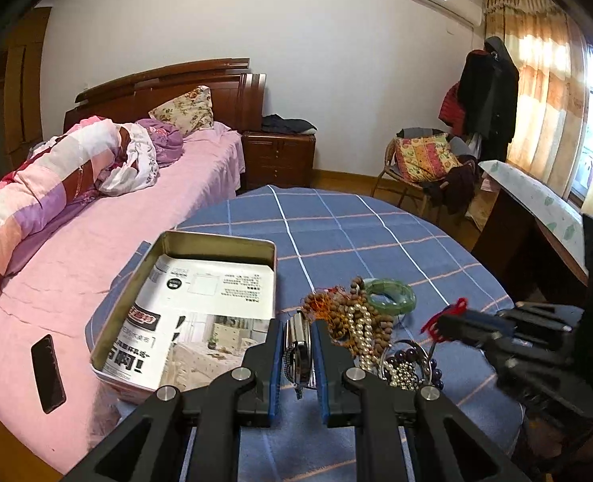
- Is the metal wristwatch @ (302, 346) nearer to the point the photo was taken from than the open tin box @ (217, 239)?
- yes
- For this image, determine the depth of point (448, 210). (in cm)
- 127.1cm
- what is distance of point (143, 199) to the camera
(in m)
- 0.764m
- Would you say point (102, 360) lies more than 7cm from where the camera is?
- yes
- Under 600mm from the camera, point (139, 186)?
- no
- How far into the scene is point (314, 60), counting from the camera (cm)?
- 165.1cm
